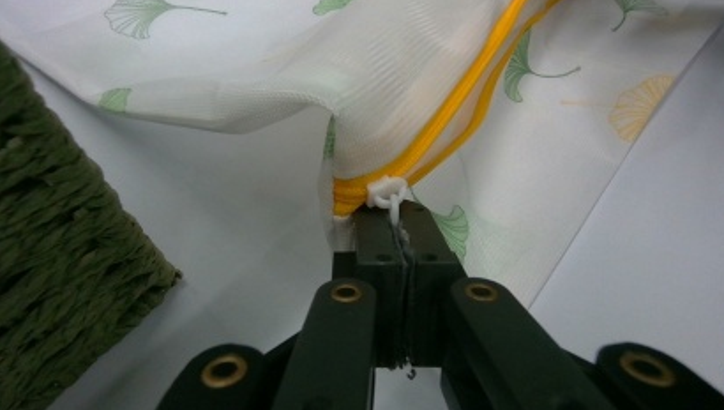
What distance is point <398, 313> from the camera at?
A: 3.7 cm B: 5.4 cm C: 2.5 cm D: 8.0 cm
D
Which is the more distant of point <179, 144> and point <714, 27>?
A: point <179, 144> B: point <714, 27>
B
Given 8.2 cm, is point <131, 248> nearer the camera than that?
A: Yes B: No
B
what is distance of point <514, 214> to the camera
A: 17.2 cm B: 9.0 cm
A
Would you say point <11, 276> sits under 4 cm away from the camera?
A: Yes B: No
B
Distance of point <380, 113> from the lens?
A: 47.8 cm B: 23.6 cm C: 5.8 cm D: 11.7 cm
D
